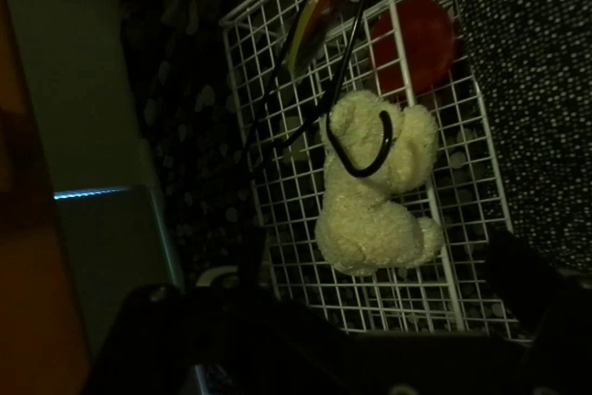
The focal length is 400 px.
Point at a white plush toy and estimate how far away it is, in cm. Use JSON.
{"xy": [371, 235], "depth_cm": 34.2}
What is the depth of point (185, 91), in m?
1.146
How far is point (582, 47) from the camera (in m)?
0.434
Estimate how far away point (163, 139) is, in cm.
128.0
